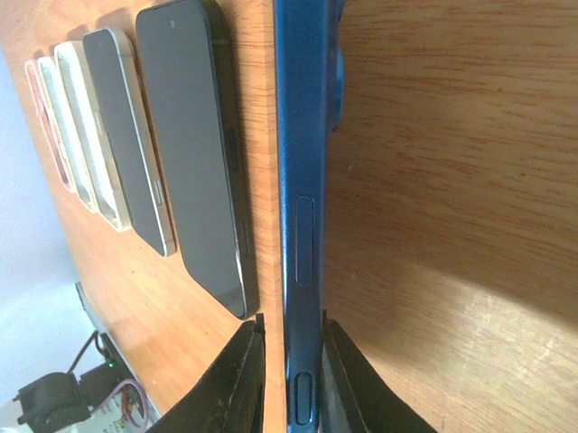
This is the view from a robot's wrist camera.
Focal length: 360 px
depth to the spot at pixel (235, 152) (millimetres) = 143
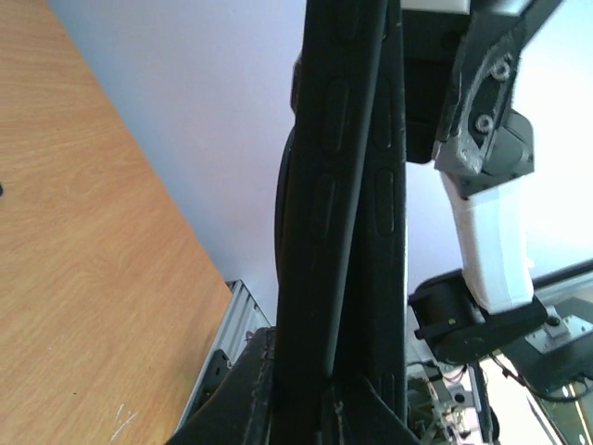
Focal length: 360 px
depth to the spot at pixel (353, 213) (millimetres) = 62
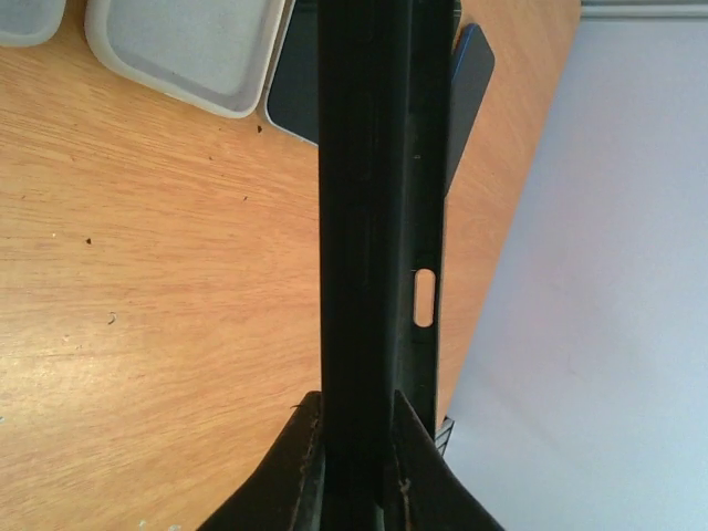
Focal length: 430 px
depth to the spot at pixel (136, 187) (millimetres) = 183
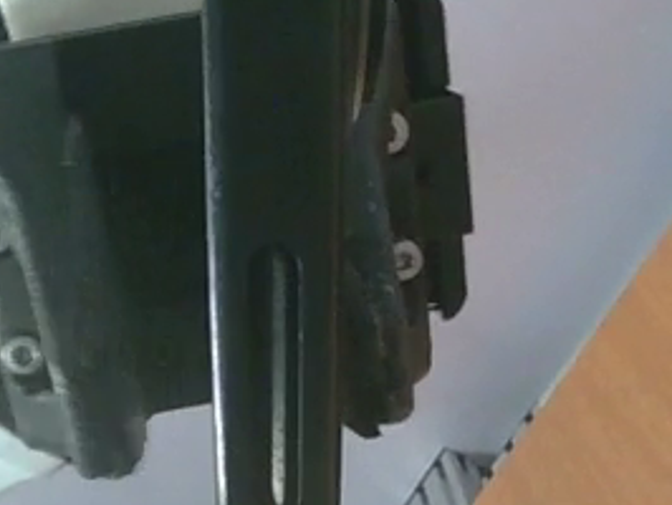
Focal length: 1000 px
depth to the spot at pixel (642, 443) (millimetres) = 625
